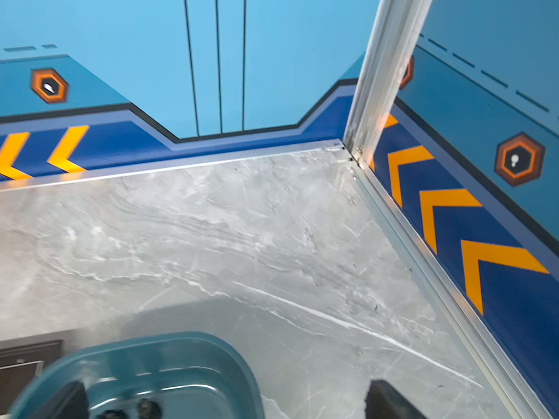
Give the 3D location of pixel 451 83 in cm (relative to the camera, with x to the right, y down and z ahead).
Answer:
(19.2, -13.5, 39.9)

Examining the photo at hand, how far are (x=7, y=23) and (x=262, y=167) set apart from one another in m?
0.348

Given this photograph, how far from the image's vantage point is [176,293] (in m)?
0.307

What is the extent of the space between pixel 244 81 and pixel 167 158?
164 mm

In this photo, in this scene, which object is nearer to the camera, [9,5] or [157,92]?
[9,5]

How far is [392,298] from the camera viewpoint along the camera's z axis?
0.338 meters

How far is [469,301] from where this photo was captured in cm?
40.4

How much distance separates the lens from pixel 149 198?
0.394 meters

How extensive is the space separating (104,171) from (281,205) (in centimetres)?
26.7

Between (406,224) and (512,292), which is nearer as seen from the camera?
(512,292)

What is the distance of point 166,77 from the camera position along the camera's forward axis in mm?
403

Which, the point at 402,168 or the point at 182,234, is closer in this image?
the point at 182,234

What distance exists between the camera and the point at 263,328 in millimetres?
295

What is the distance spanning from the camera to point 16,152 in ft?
1.288

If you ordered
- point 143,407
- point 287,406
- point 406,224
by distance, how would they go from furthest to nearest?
point 406,224 > point 287,406 > point 143,407

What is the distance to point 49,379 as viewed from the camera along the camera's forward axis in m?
0.181

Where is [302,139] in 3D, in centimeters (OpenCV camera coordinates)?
(3.3, -11.2, 54.3)

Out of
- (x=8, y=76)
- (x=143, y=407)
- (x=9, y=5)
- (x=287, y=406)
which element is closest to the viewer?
(x=143, y=407)

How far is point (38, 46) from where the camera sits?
328 millimetres

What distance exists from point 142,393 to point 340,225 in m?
0.277

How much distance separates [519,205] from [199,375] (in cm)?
33.5

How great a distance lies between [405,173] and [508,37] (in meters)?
0.185

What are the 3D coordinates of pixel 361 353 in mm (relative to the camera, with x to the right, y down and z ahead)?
(72, 124, 294)
